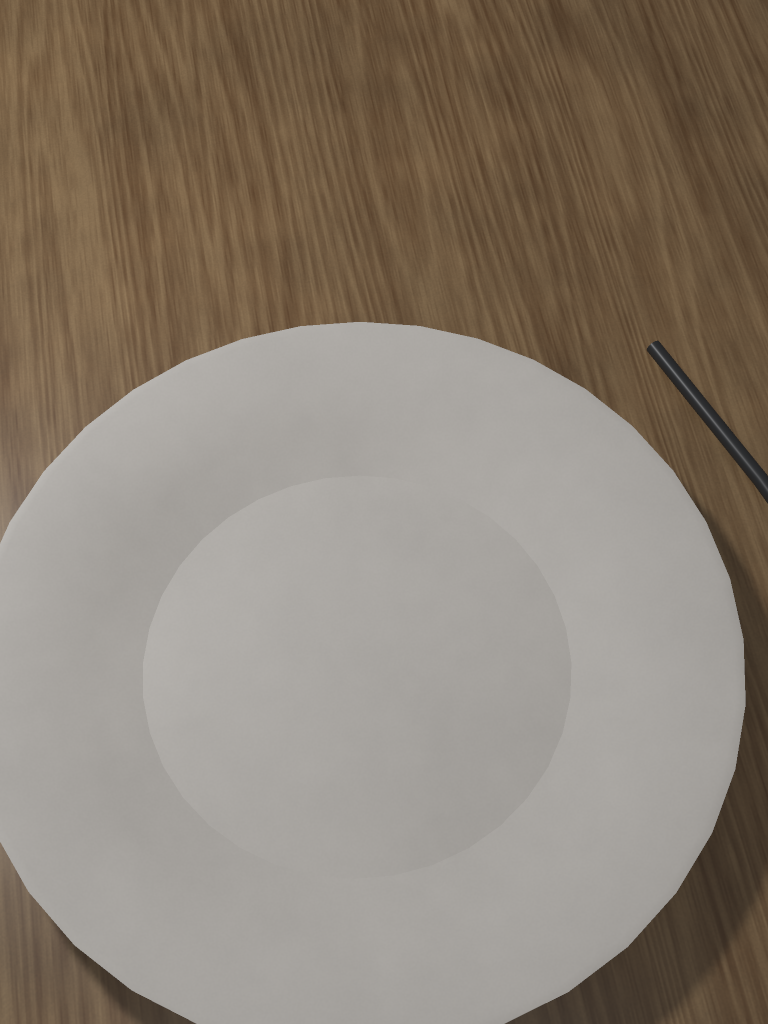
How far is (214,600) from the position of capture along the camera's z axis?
0.46 meters

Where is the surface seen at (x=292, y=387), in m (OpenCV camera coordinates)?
(-0.032, -0.044, 0.482)

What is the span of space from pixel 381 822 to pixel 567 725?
66 mm

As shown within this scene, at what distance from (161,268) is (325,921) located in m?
0.26

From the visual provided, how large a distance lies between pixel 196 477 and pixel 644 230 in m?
0.20

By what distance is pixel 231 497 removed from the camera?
0.47 metres

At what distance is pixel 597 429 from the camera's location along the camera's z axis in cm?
46.7

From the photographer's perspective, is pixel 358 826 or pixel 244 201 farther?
pixel 244 201

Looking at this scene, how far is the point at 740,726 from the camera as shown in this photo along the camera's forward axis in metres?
0.41

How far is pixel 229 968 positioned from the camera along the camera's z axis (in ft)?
1.28

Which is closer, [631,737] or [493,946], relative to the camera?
[493,946]

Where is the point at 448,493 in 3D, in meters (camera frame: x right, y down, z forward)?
(0.022, -0.006, 0.475)

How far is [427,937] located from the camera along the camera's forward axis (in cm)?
39.9

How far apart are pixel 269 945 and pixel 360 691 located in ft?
0.28

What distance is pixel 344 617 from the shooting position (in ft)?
1.49

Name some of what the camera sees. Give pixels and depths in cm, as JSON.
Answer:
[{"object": "plate", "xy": [361, 682], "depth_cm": 44.3}]

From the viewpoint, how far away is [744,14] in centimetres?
58.6

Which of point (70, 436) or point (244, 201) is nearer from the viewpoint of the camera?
point (70, 436)
